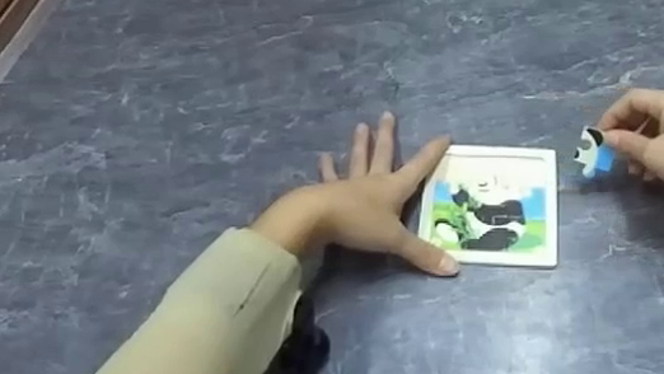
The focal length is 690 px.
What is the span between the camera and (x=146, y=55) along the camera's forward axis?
28.78 inches

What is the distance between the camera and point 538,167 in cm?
56.5

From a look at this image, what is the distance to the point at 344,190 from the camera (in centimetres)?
50.7

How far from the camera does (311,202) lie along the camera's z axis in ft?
1.610

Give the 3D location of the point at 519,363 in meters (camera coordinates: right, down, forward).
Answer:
(0.130, 0.123, 0.489)

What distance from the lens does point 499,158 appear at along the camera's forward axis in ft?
1.899

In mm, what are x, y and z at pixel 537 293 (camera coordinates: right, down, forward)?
(152, 81, 513)

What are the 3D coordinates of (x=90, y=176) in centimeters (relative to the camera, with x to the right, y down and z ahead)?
(-20.1, -1.2, 65.2)

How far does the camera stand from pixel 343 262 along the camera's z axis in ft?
1.849

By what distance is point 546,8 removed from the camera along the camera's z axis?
673 mm

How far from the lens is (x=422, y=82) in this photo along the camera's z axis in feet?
2.121

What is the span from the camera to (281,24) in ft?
2.370
